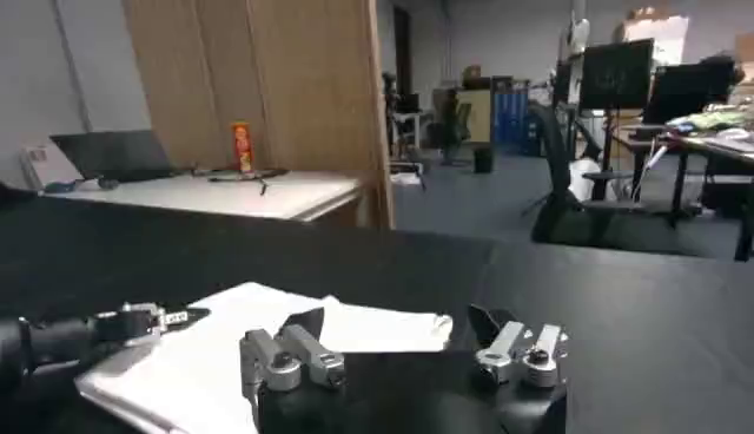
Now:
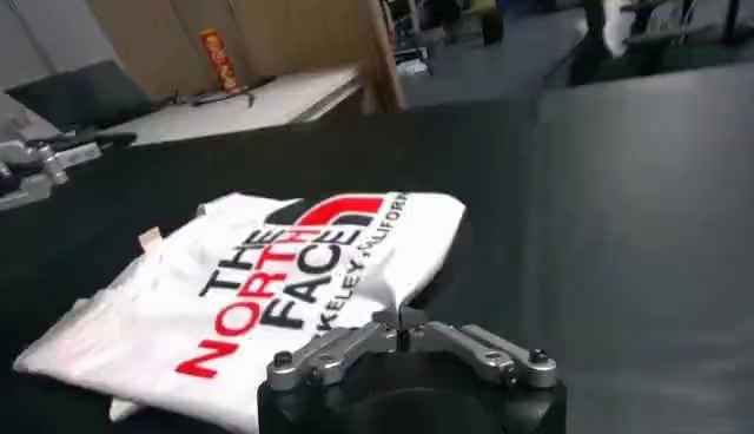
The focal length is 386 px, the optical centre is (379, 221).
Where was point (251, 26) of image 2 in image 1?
[276, 126]
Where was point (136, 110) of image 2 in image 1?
[156, 172]
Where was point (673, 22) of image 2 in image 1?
[624, 195]
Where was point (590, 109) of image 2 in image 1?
[526, 262]
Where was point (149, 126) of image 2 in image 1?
[165, 190]
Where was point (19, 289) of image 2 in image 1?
[46, 317]
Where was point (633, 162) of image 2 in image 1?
[541, 309]
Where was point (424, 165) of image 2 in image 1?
[396, 281]
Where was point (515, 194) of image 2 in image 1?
[456, 316]
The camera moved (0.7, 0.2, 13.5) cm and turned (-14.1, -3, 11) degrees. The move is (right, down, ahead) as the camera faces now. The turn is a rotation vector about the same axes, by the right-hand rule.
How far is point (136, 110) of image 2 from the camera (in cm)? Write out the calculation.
Match in image 1: (156, 172)
Lens distortion: small
Corrected for the turn = (156, 172) rotated by (14.1, 3, -11) degrees = (158, 118)
Disparity in x = 158 - 136 = 22 px
Pixels from centre = 158 - 379 = -221 px
Depth = (focal length × move right - pixels from centre × move ahead) / disparity = (386 × 0.7 - (-221) × 13.5) / 22 = (270.2 - (-2983.5)) / 22 = 3253.7 / 22 = 147.9 cm
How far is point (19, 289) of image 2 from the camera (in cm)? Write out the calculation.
Match in image 1: (46, 317)
Lens distortion: small
Corrected for the turn = (46, 317) rotated by (14.1, 3, -11) degrees = (107, 273)
Disparity in x = 107 - 19 = 88 px
Pixels from centre = 107 - 379 = -272 px
Depth = (focal length × move right - pixels from centre × move ahead) / disparity = (386 × 0.7 - (-272) × 13.5) / 88 = (270.2 - (-3672)) / 88 = 3942.2 / 88 = 44.8 cm
